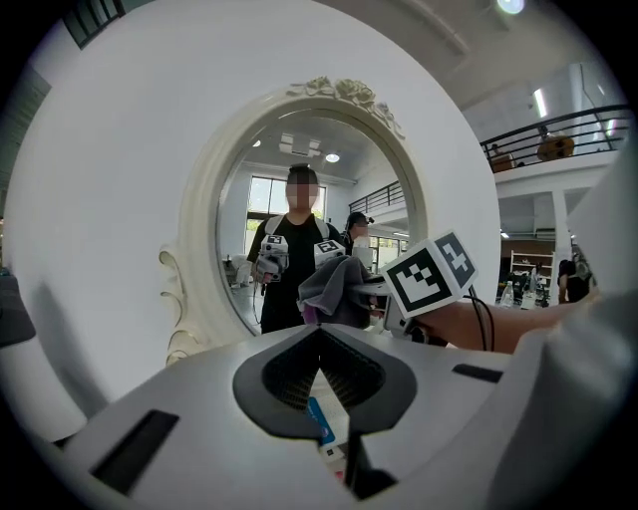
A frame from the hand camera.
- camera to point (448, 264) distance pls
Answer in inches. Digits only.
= 4.4
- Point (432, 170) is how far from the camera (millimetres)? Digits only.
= 339
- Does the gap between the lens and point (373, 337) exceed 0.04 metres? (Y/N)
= Y
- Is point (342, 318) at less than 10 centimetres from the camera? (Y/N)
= N
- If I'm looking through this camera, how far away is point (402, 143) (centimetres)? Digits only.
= 29.9
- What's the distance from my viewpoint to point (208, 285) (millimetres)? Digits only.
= 186
